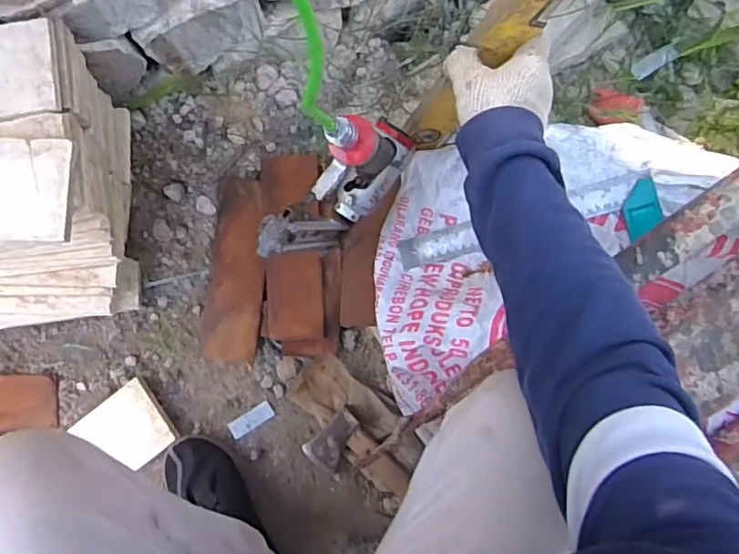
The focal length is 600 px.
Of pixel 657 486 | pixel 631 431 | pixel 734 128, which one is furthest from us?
pixel 734 128

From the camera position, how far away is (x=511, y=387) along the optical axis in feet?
1.602

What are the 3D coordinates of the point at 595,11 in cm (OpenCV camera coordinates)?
(30.0, -35.3, 79.6)

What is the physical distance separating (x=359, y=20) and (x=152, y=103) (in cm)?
30.9

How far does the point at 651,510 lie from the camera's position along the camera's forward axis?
11.77 inches

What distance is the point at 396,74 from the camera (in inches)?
33.38

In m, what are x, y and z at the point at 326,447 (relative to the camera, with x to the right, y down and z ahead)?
(-0.056, 0.225, 0.787)

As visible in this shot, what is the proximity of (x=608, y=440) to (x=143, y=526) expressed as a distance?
34.1cm

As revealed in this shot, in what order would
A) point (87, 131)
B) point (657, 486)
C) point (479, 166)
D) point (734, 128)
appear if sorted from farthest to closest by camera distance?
1. point (734, 128)
2. point (87, 131)
3. point (479, 166)
4. point (657, 486)

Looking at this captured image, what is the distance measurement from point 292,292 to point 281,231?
29.4 cm

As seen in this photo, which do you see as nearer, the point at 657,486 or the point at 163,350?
the point at 657,486

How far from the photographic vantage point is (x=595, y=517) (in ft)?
1.069

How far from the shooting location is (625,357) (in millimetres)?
395

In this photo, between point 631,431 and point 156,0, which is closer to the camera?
point 631,431

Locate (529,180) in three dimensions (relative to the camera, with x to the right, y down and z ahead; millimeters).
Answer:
(134, -81, 502)

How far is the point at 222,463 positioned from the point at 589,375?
52.6 cm

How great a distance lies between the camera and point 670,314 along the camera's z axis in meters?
0.558

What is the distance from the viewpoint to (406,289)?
2.368ft

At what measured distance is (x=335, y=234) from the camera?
688 millimetres

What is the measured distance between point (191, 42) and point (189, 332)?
0.377 metres

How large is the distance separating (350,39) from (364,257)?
0.317 metres

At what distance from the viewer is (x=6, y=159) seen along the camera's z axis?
1.922ft

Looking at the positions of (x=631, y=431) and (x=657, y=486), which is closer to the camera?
(x=657, y=486)
